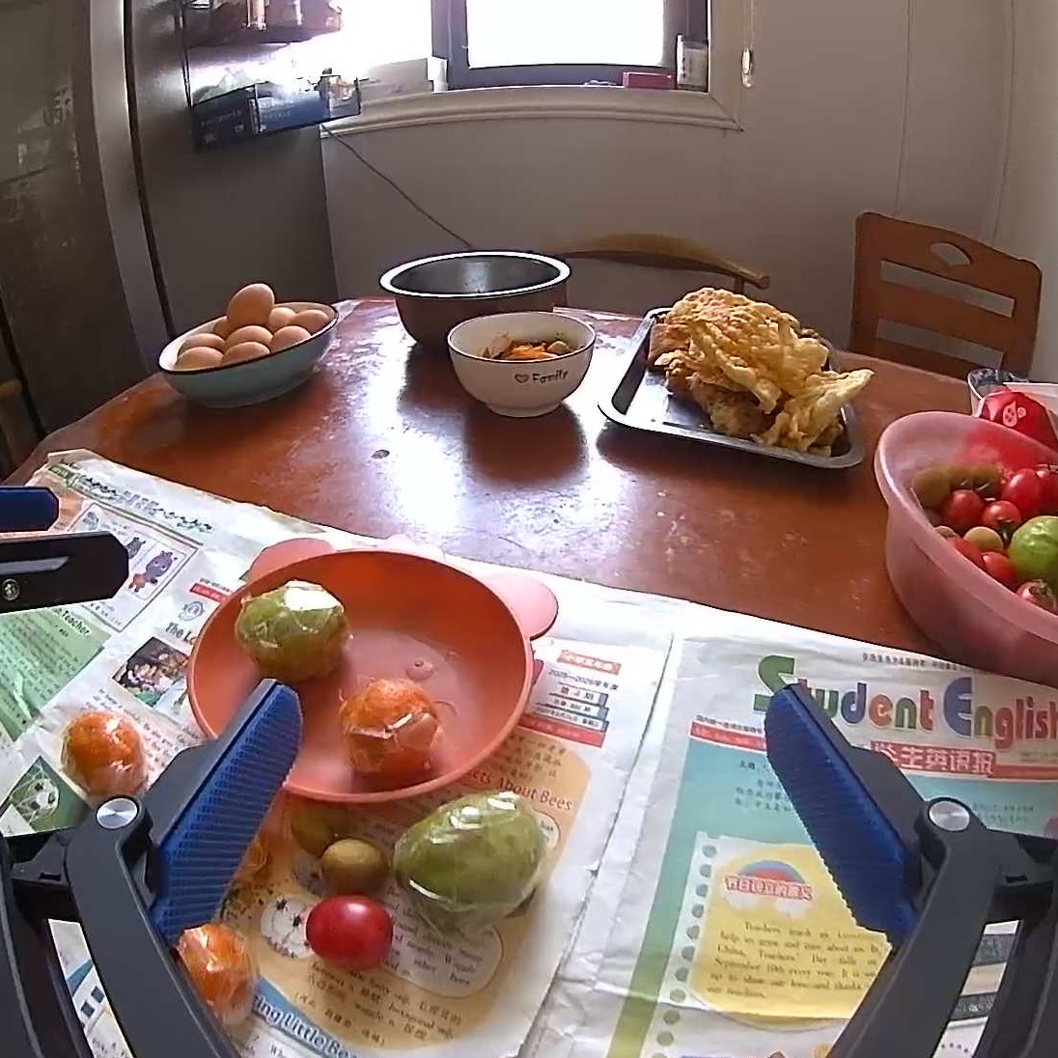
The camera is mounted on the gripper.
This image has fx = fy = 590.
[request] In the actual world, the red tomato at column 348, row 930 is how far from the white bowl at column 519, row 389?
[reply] Around 35.8 cm.
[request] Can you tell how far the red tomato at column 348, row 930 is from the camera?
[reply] 15.3 cm from the camera.
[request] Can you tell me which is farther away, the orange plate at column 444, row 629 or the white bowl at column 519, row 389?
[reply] The more distant is the white bowl.
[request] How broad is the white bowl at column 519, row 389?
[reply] Just about 10.1 cm.
